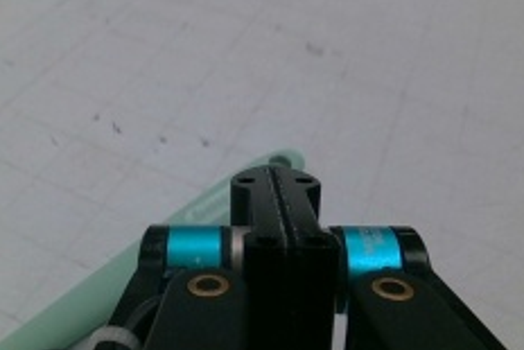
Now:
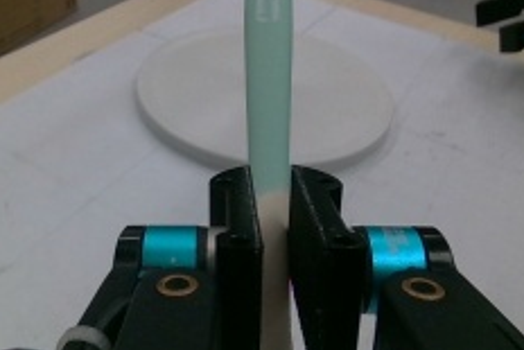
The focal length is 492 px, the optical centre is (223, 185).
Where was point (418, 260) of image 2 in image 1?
on the gripper
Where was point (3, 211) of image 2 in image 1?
out of view
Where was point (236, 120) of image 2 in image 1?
out of view
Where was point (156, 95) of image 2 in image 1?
out of view
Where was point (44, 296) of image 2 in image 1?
out of view
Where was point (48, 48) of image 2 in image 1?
out of view
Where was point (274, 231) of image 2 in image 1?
moved
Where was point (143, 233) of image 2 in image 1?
on the gripper
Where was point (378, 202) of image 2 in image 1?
out of view
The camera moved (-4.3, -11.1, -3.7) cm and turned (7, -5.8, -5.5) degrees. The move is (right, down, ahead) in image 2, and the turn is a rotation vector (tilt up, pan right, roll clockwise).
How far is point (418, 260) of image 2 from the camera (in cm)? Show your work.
Same point in image 1: it moves with the camera, so can't triangulate
Estimated depth ≈ 7.9 cm
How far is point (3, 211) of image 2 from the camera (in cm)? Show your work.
Same point in image 1: out of view, so can't triangulate
Estimated depth ≈ 29.4 cm
